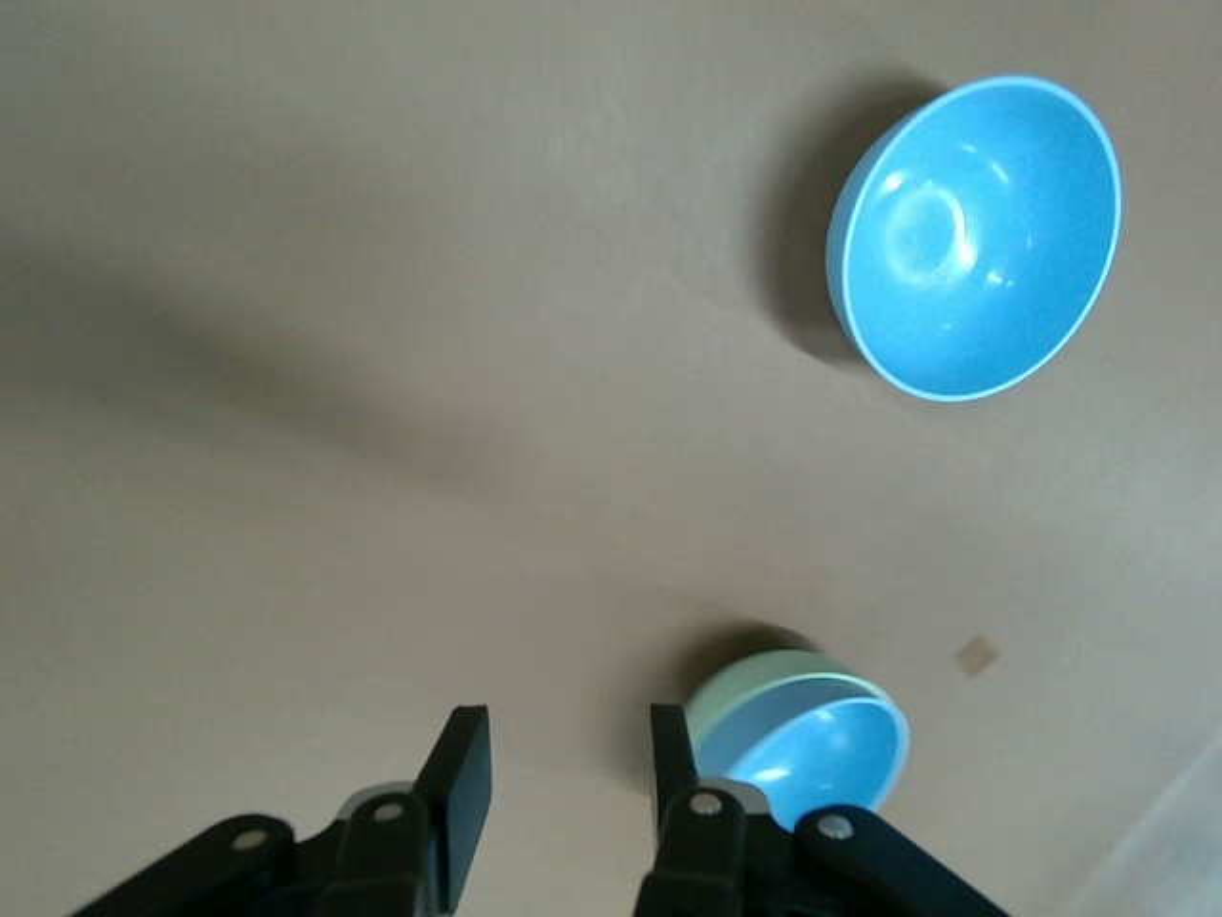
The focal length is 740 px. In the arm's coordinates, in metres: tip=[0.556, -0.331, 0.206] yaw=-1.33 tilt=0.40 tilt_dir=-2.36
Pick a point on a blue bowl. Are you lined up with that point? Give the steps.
Blue bowl: pixel (823, 751)
Going straight down, the gripper lands at: (498, 417)
Gap right in the image ~ 0.174 m
Gap up in the image ~ -0.218 m
Image right, in the arm's axes = (cos(yaw), sin(yaw)) = (cos(-1.33), sin(-1.33)) = (0.238, -0.971)
Image up, in the arm's axes = (-sin(yaw), cos(yaw)) = (0.971, 0.238)
Move = gap right * image right + gap up * image up = 0.174 * (0.238, -0.971) + (-0.218) * (0.971, 0.238) = (-0.170, -0.221) m
Goal = tip + move = (0.556, -0.331) + (-0.170, -0.221) = (0.386, -0.552) m
Length of the move = sqrt((-0.170)**2 + (-0.221)**2) = 0.279 m
Lined up (within 0.02 m)? 0.279 >= 0.02, so no
